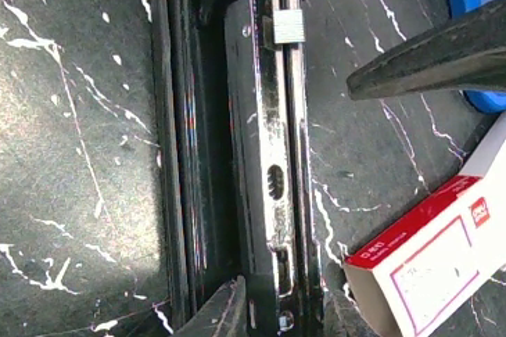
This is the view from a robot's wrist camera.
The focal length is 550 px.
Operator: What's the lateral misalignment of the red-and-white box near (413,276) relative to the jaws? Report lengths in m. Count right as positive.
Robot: 0.044
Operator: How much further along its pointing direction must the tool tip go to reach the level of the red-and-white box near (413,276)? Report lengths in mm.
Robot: 27
